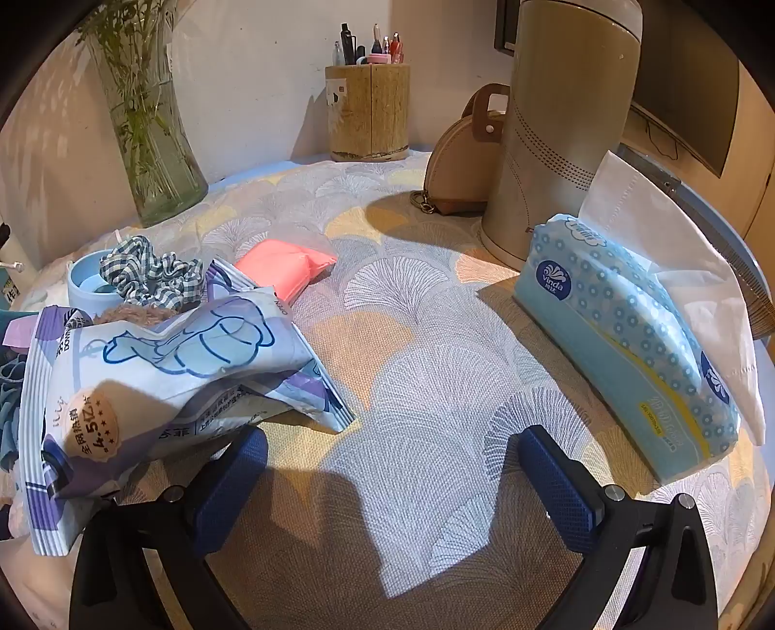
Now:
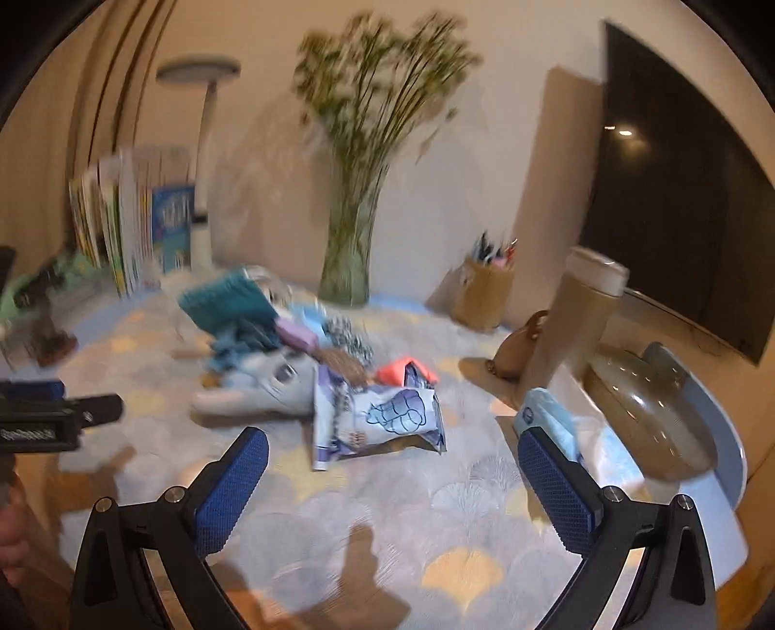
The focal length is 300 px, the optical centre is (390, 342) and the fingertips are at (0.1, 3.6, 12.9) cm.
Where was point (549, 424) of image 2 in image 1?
[618, 291]
